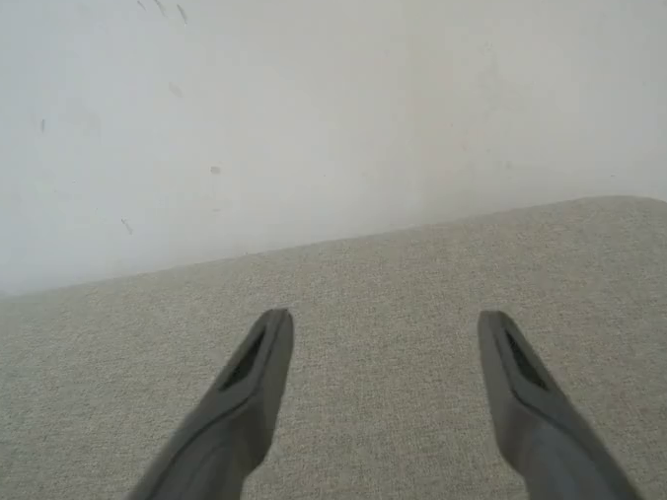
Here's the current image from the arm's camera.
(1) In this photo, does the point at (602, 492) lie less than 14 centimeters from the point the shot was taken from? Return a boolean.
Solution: true
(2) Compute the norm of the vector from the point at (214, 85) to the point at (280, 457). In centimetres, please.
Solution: About 36.9 centimeters, straight-line.
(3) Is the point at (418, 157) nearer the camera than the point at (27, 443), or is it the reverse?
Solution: The nearer one is the point at (27, 443).
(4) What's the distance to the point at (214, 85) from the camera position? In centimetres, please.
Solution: Close to 49.3 centimeters.
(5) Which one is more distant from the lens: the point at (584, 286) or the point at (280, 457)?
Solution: The point at (584, 286) sits farther back.
